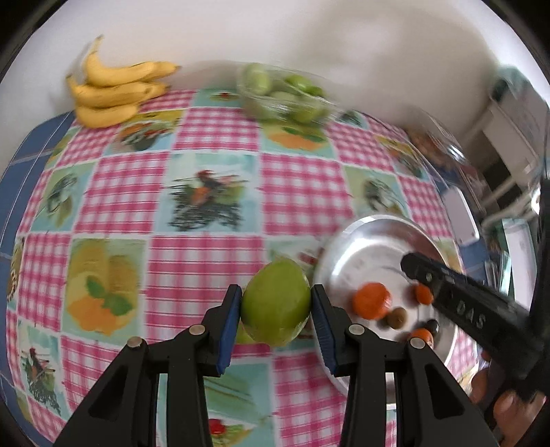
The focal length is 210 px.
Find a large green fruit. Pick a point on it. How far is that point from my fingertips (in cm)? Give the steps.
Where the fingertips would meet: pixel (273, 291), depth ≈ 13.1 cm
Large green fruit: pixel (275, 303), depth ≈ 10.2 cm
Ahead = object depth - fingertip depth = 10.2 - 13.1 = -2.9 cm
Right of the fingertips ≈ 0.1 cm
Down from the fingertips ≈ -0.2 cm
Total distance = √(ahead² + right² + down²) = √((-2.9)² + 0.1² + (-0.2)²) = 2.9 cm
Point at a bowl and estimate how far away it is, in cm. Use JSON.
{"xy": [358, 248], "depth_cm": 23.6}
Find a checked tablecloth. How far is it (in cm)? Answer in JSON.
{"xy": [303, 186], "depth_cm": 26.2}
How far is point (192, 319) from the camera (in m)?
0.17
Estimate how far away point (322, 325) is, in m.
0.09
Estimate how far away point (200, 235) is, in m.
0.21
